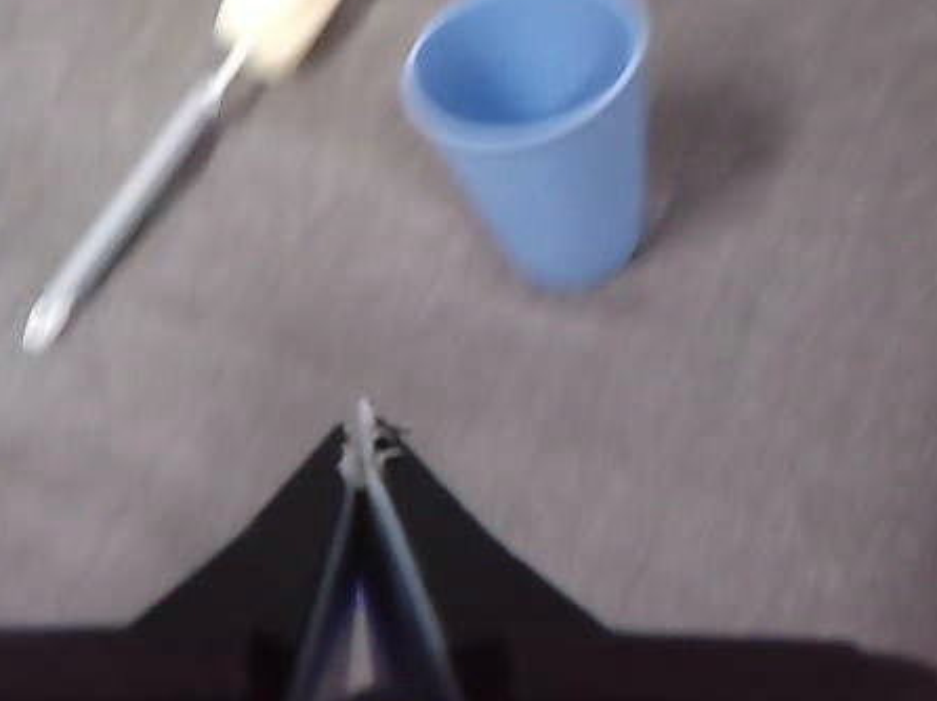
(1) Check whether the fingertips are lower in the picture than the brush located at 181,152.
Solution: Yes
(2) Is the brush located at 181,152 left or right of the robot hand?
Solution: Left
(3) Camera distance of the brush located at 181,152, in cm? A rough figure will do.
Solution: ~51 cm
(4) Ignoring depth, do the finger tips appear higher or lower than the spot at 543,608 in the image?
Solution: Higher
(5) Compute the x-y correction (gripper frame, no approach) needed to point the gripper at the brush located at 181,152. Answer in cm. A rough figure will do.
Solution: 10 cm left; 6 cm down
